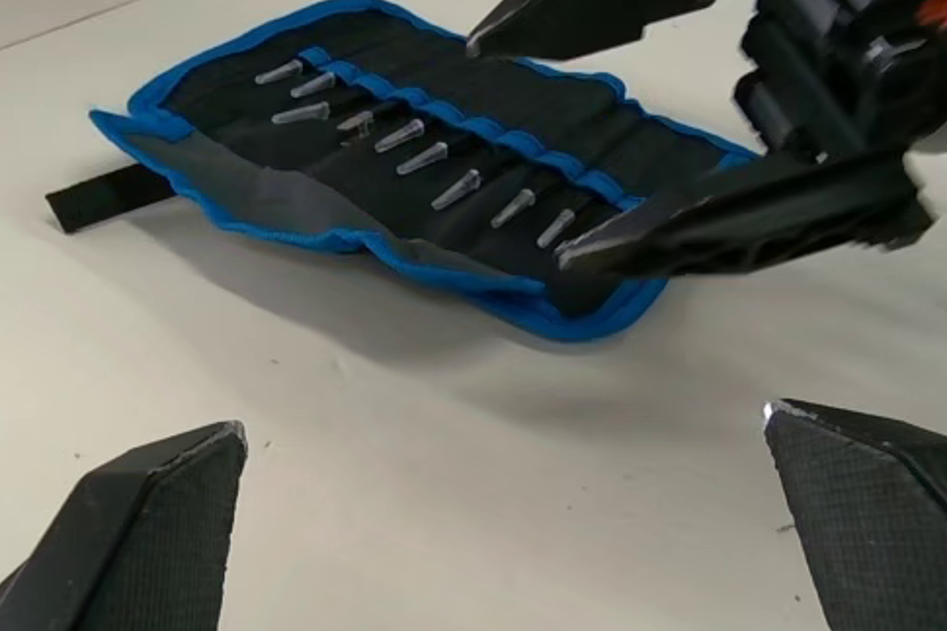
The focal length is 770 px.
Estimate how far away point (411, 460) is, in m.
0.203
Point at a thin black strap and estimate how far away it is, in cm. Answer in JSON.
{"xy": [120, 192], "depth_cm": 25.7}
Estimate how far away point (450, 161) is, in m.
0.290
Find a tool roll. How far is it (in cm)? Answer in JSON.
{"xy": [342, 129], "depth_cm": 29.5}
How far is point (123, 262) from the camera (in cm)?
23.8
